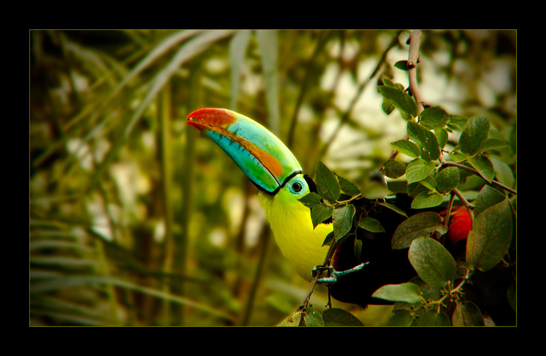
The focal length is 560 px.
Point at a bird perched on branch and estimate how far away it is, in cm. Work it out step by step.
Pixel: (296, 215)
Endpoints: (196, 111), (390, 283)
Apparent span = √((390 − 196)² + (283 − 111)²) = 259 px
Real span ≈ 26.0 cm
Distance = focal length × real span ÷ apparent span = 560 × 26.0 ÷ 259 = 56.2 cm
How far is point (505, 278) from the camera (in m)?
0.49
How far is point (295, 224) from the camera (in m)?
0.58
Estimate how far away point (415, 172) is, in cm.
46.4
